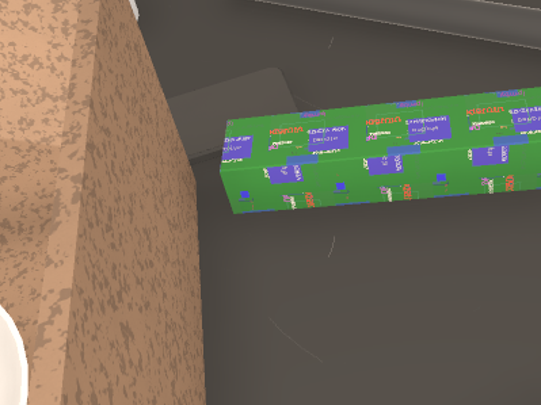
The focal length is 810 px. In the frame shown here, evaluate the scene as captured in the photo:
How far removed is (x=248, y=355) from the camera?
1.359ft

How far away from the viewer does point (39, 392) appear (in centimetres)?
21.6

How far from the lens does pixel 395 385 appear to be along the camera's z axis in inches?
15.23

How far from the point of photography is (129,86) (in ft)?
1.230

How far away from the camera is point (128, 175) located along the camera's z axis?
0.337 metres

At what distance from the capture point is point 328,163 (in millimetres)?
447

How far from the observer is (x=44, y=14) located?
0.406 m

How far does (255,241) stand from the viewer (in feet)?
1.529

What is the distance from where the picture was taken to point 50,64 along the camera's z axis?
0.428m
